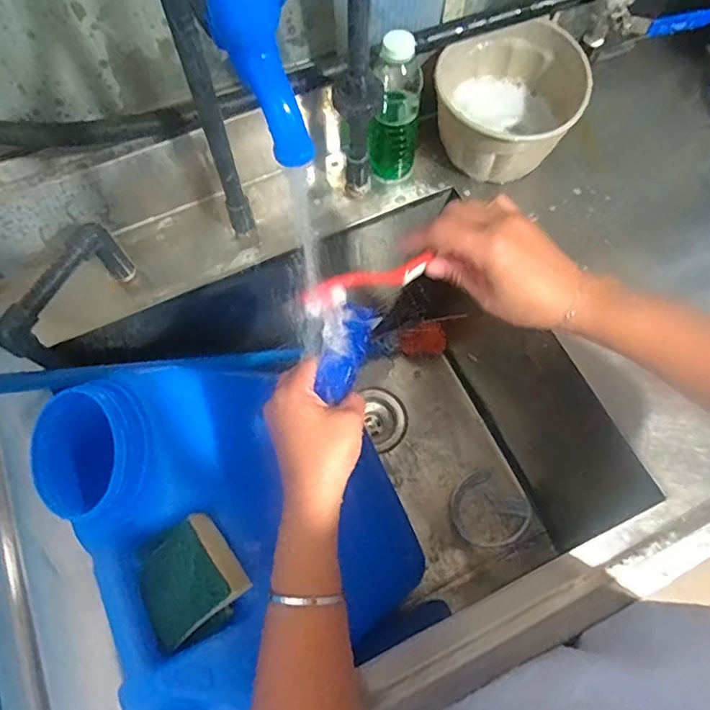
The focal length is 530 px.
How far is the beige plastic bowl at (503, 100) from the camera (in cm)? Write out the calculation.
Endpoints: (513, 24), (512, 182)
Actual size ≈ 18.8 cm
Size in pixels = √((513 - 512)² + (182 - 24)²) = 158 px
Distance from the camera = focal length · actual size / size in pixels = 530 · 18.8 / 158 = 63.1 cm
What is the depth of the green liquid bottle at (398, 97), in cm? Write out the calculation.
Endpoints: (402, 29), (389, 182)
Actual size ≈ 17.5 cm
Size in pixels = √((402 - 389)² + (182 - 29)²) = 154 px
Distance from the camera = focal length · actual size / size in pixels = 530 · 17.5 / 154 = 60.2 cm
